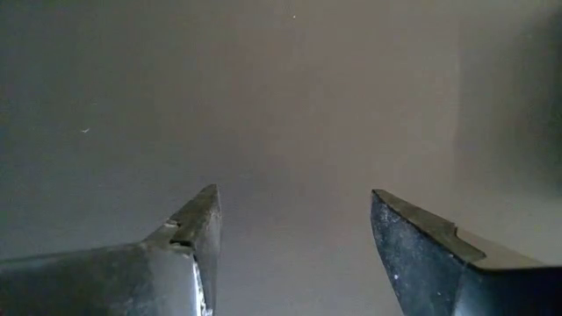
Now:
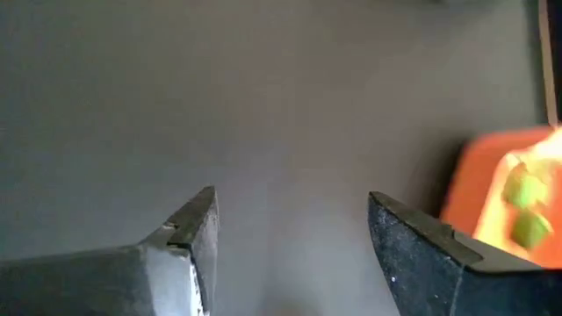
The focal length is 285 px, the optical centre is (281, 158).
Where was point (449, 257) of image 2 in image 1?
on the gripper
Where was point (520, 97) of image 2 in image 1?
out of view
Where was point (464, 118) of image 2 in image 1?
out of view
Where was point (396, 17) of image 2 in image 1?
[542, 208]
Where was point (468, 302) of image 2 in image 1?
on the gripper
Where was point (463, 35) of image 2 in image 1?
out of view
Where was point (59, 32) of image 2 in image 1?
[222, 135]
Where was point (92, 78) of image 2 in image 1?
[234, 185]
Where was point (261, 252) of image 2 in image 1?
out of view
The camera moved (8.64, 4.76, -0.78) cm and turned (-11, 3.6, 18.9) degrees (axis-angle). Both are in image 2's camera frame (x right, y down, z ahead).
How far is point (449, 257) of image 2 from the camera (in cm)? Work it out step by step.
Match in image 1: it moves with the camera, so can't triangulate
Depth ≈ 6.0 cm
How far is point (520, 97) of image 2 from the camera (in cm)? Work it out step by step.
Match in image 1: out of view, so can't triangulate
Depth ≈ 27.1 cm
